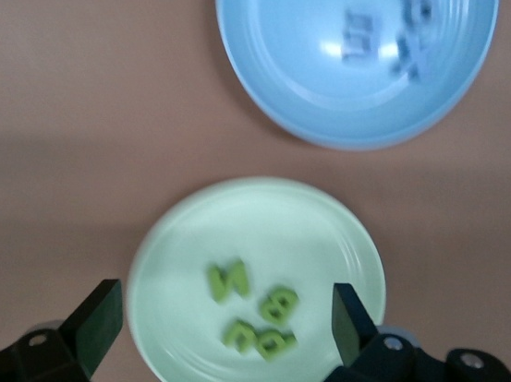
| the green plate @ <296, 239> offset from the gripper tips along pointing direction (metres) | 0.123 |
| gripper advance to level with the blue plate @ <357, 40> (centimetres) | 11.3 |
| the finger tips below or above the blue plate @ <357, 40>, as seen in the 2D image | below |
